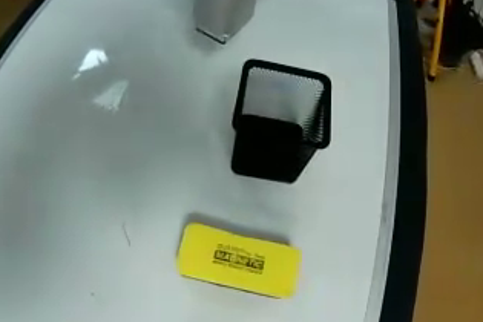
| width of the yellow eraser at column 213, row 255 in scene | 4.7 centimeters |
| the yellow eraser at column 213, row 255 end-to-end length | 11.0 centimeters |
| camera-to-yellow eraser at column 213, row 255 distance | 28.5 centimeters |
